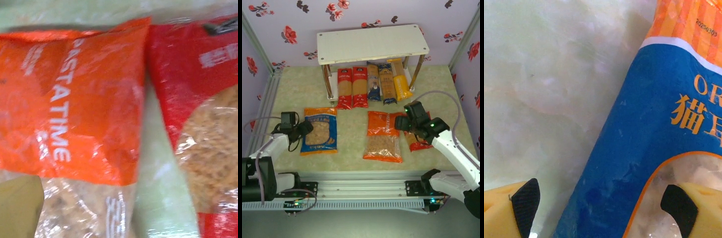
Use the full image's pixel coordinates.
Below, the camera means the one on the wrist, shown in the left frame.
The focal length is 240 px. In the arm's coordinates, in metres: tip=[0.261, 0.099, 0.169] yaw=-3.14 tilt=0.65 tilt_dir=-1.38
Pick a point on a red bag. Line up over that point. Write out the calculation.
Red bag: pixel (234, 73)
Where the gripper would land: (164, 156)
Offset right in the image ≈ 0.063 m
Offset up in the image ≈ 0.070 m
Image right, in the arm's axes = (cos(yaw), sin(yaw)) = (cos(-3.14), sin(-3.14)) = (-1.000, -0.002)
Image up, in the arm's axes = (-sin(yaw), cos(yaw)) = (0.002, -1.000)
Move = offset right · image right + offset up · image up = 0.063 · (-1.000, -0.002) + 0.070 · (0.002, -1.000) = (-0.063, -0.070) m
Goal = tip + move = (0.261, 0.099) + (-0.063, -0.070) = (0.198, 0.029) m
Distance to move = √((-0.063)² + (-0.070)²) = 0.094 m
Lined up to begin with (within 0.02 m)? 0.094 ≥ 0.02, so no
